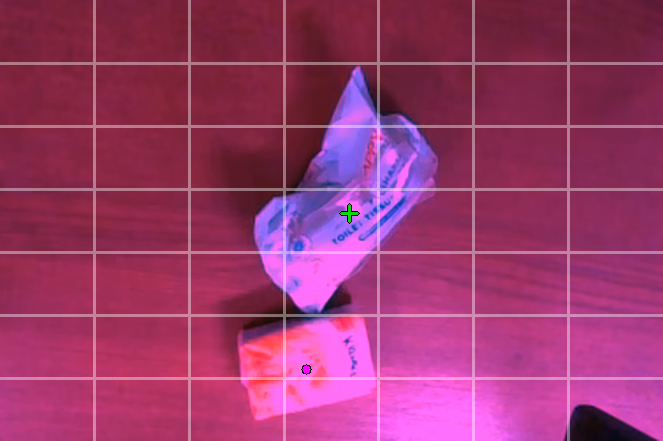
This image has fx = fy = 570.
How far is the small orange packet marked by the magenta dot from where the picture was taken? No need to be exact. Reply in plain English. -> The range from the camera to the small orange packet marked by the magenta dot is 333 mm.
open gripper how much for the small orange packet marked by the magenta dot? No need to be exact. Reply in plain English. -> To fit around the small orange packet marked by the magenta dot, the fingers should spread 77 mm.
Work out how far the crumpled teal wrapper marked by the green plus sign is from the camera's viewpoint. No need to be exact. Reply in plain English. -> Measured from the camera, the crumpled teal wrapper marked by the green plus sign is 294 mm away.
